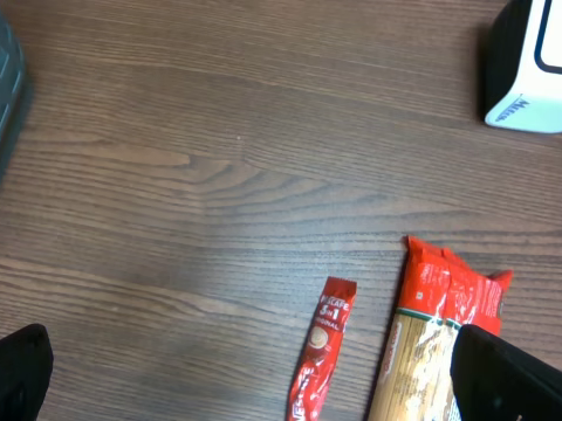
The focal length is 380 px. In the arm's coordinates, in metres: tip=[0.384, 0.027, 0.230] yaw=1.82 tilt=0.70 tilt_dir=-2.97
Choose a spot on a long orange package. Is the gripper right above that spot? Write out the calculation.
Long orange package: pixel (308, 392)
Going straight down, the gripper lands at: (226, 318)
Gap right in the picture ≈ 0.067 m
Gap up in the picture ≈ -0.057 m
Picture right, in the arm's axes = (cos(yaw), sin(yaw)) = (cos(1.82), sin(1.82)) = (-0.247, 0.969)
Picture up, in the arm's axes = (-sin(yaw), cos(yaw)) = (-0.969, -0.247)
Move = gap right × picture right + gap up × picture up = 0.067 × (-0.247, 0.969) + (-0.057) × (-0.969, -0.247) = (0.039, 0.079) m
Target = tip + move = (0.384, 0.027) + (0.039, 0.079) = (0.423, 0.106) m
Distance to move = √(0.039² + 0.079²) = 0.088 m
Lined up (within 0.02 m)? 0.088 ≥ 0.02, so no
